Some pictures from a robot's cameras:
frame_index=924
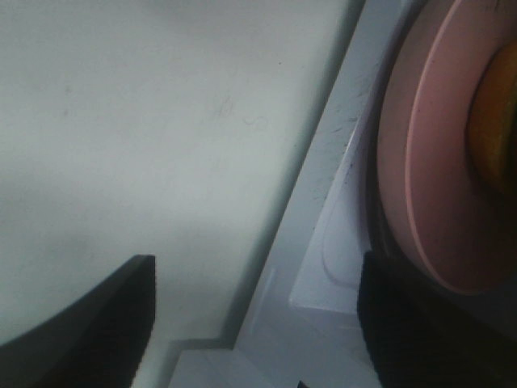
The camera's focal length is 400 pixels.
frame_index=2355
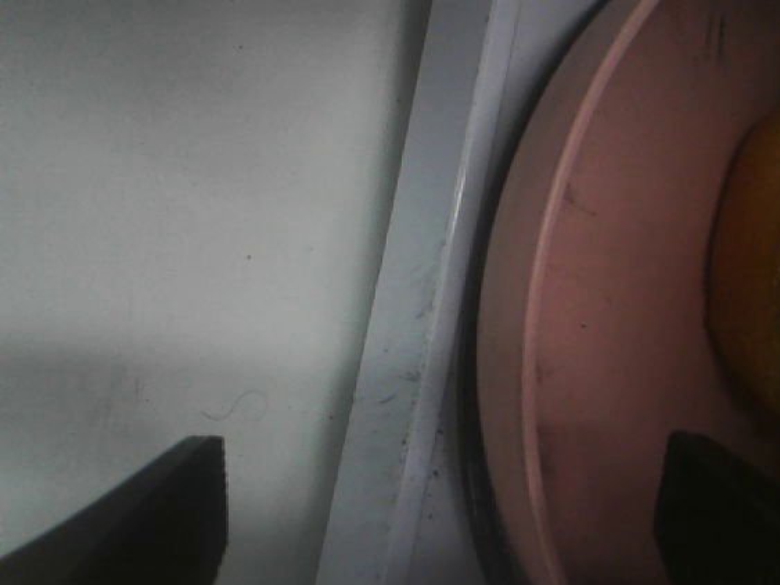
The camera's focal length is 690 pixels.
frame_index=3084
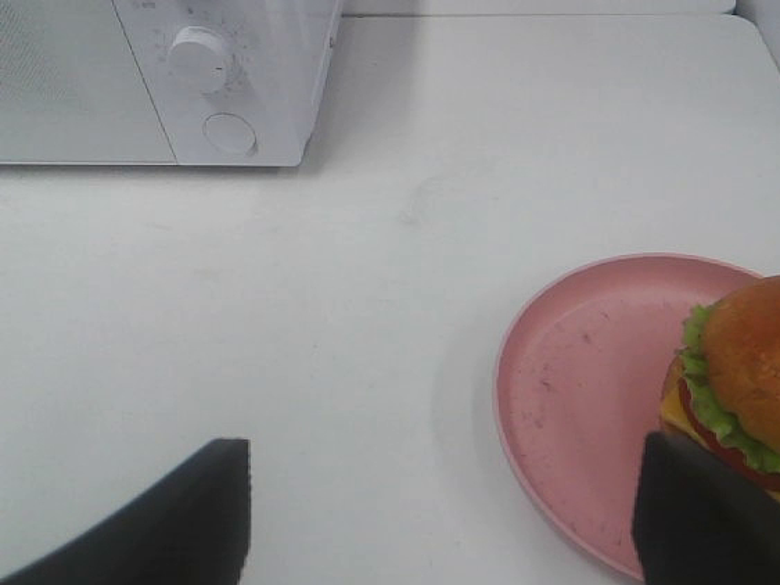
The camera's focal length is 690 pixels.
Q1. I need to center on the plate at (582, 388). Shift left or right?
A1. Right.

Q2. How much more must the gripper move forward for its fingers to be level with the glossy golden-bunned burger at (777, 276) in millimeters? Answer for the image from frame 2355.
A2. ~83 mm.

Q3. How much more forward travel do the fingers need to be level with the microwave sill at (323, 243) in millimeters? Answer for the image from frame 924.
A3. ~99 mm.

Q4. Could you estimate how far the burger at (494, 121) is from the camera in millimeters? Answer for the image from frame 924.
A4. ~261 mm.

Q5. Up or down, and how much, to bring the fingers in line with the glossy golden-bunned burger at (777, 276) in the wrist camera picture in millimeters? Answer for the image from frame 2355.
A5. Up: 10 mm.

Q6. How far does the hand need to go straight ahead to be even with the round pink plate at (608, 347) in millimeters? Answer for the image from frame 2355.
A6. ~73 mm.

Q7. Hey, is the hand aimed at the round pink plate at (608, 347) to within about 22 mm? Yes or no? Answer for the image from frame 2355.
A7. No.

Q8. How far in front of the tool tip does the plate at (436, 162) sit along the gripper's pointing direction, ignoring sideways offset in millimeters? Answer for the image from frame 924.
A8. ~149 mm.

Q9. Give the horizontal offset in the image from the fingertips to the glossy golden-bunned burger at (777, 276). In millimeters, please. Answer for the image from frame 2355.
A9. Right: 96 mm.

